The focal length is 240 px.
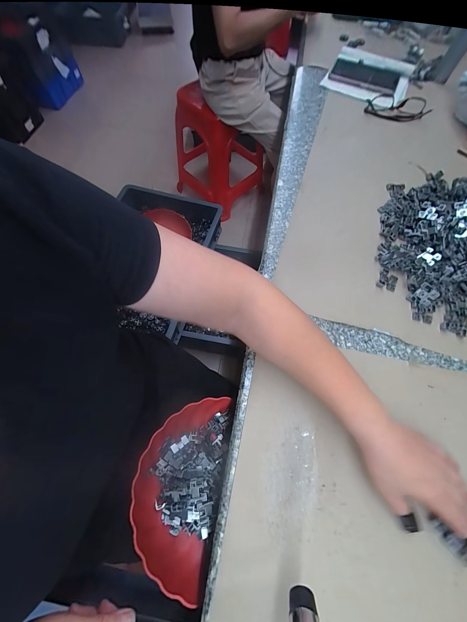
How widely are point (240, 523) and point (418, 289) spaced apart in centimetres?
40.4

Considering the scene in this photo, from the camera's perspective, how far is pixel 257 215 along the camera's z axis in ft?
5.14

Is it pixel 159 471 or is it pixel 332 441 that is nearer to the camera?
pixel 332 441

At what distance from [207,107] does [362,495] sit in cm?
163.9

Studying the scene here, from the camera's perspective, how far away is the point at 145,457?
360mm

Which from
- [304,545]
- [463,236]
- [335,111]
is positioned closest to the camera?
[304,545]

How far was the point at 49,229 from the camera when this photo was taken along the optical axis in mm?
132

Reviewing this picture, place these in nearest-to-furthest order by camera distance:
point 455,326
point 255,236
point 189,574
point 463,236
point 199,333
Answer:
point 189,574 < point 455,326 < point 463,236 < point 199,333 < point 255,236

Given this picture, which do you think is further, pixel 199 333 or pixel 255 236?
pixel 255 236

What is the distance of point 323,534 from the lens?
271 millimetres

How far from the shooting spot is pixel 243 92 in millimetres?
1048

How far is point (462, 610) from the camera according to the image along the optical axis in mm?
254

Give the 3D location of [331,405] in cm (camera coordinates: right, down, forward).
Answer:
(10.9, 10.6, 27.1)

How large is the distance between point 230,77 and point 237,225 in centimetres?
72.9

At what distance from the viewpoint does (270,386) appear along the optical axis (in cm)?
33.2

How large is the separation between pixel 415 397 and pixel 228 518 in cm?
28.3

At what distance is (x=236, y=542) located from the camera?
0.881ft

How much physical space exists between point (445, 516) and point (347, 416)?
0.13m

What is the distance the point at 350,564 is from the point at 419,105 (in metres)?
0.85

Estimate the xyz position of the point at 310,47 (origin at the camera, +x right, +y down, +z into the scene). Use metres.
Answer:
(0.242, -0.830, 0.766)

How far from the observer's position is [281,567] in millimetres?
260

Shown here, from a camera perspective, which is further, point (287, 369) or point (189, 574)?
point (189, 574)

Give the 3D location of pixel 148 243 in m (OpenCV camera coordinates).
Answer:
(-0.068, -0.054, 0.193)
